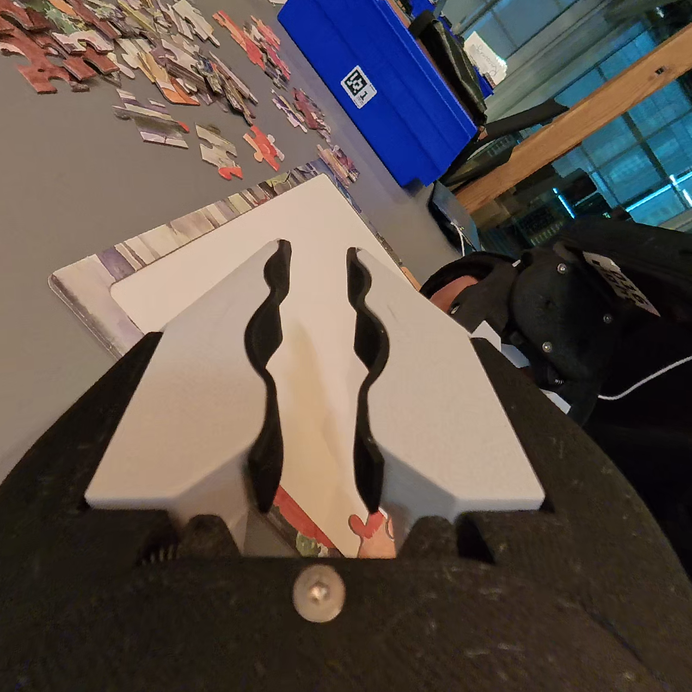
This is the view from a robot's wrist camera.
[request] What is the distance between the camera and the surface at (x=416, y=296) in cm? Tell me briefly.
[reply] Close to 10.8 cm.
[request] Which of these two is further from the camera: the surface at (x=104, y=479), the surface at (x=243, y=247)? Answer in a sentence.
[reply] The surface at (x=243, y=247) sits farther back.
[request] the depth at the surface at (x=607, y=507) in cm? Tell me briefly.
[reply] About 6.9 cm.
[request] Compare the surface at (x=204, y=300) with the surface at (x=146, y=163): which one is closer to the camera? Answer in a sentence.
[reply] The surface at (x=204, y=300) is closer to the camera.
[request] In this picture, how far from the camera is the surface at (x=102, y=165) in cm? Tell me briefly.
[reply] Estimated at 18.5 cm.
